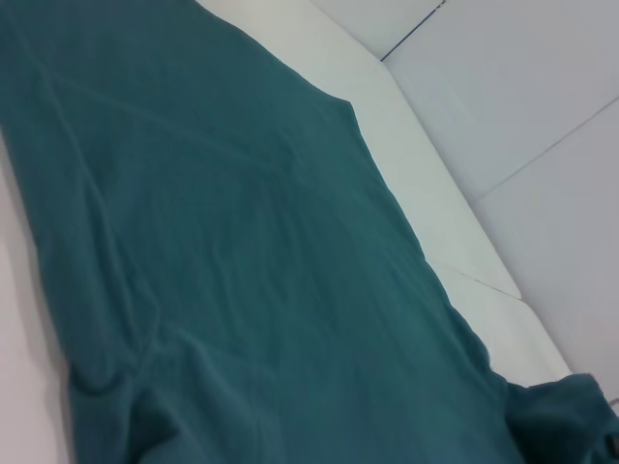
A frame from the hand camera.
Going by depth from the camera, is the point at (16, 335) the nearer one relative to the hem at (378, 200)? yep
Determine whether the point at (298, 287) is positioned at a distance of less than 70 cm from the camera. yep
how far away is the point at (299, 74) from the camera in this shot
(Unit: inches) 28.4 in.
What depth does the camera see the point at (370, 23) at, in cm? Estimated at 111.1 cm.
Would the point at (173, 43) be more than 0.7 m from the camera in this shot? nope
